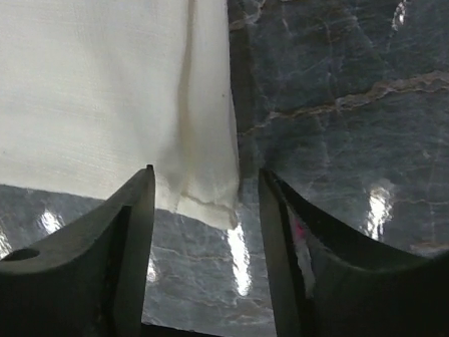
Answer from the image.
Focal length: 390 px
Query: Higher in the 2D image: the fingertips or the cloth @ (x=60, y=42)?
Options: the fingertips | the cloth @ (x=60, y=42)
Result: the cloth @ (x=60, y=42)
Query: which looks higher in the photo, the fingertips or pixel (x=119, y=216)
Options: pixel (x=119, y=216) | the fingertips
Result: the fingertips
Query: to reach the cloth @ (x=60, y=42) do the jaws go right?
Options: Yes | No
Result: No
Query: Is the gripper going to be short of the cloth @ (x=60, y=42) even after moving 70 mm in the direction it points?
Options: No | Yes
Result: No
